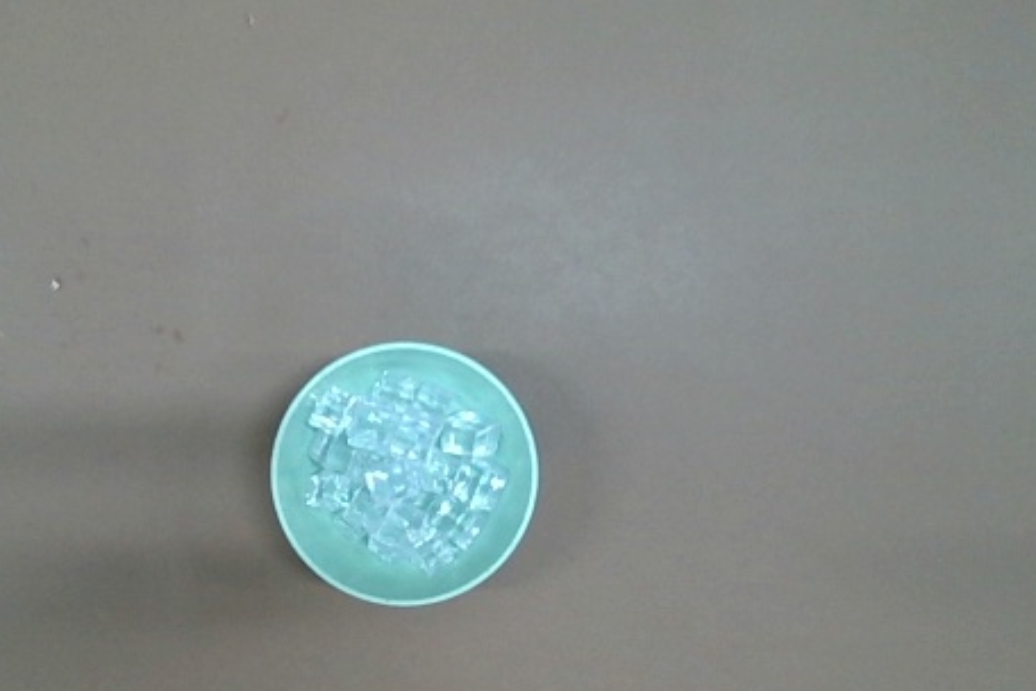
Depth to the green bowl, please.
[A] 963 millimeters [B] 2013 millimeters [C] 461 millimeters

C

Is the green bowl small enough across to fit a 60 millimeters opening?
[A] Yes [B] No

B

